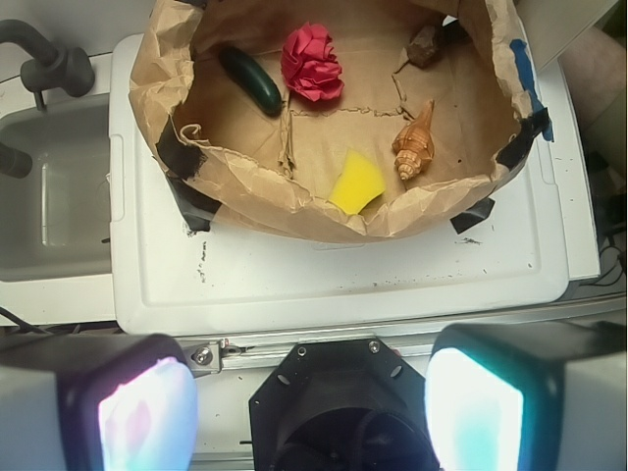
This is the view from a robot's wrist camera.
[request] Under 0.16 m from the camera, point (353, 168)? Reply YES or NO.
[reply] NO
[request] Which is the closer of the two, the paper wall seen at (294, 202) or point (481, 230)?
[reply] The paper wall seen at (294, 202) sits closer.
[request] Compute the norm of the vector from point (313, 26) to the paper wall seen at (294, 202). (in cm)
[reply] I get 17.5 cm.
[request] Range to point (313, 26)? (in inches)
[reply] About 9.7 in from the camera.
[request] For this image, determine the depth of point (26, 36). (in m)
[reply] About 0.245 m from the camera.
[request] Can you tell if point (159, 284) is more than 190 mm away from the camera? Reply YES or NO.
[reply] YES
